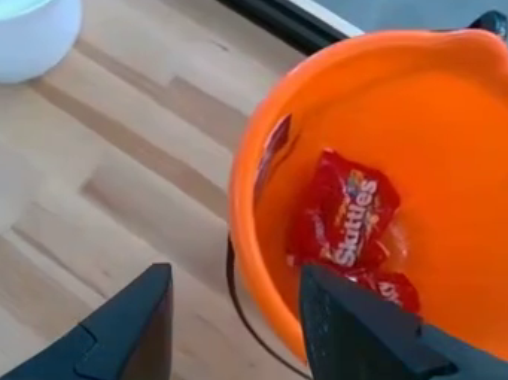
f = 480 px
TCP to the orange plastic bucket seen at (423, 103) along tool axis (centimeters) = 16
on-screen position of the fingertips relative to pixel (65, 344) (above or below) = above
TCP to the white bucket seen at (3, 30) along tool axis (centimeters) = 19
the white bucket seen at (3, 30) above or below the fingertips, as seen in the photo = above
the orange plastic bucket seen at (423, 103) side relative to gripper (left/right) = right
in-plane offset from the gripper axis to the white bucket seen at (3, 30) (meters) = left by 0.12 / up by 0.05
